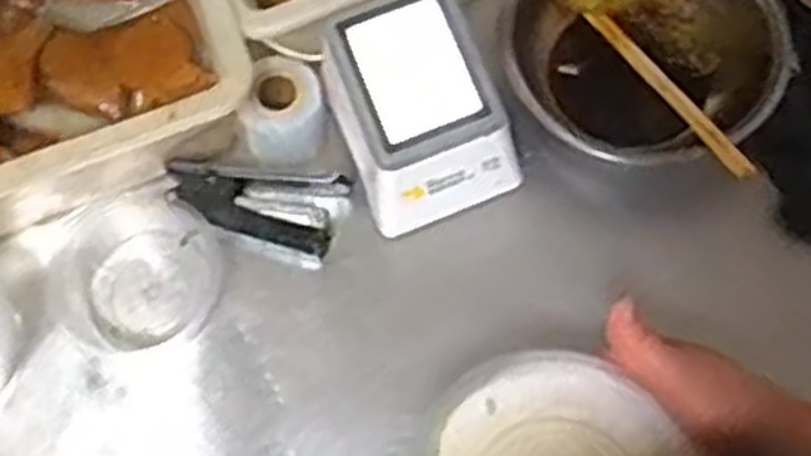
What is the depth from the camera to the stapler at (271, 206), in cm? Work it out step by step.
Edge pixels: (167, 165), (332, 229)
Actual span parallel to the image plane: about 11.7 cm
Apparent span = sqrt((332 - 167)^2 + (229 - 165)^2) = 177 px
Focal length: about 1010 px
Depth = focal length * actual span / apparent span = 1010 * 11.7 / 177 = 66.8 cm
